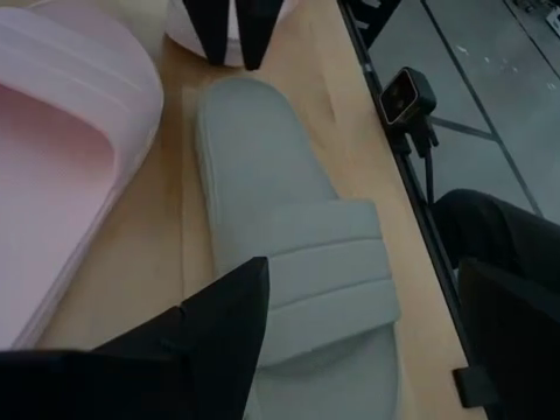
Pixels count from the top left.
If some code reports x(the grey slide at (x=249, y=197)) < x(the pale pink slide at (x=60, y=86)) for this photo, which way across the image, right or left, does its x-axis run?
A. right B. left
B. left
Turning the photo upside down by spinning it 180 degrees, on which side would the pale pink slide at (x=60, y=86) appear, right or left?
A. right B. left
A. right
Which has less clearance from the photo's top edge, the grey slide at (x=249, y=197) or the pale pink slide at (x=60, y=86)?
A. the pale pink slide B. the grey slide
A. the pale pink slide
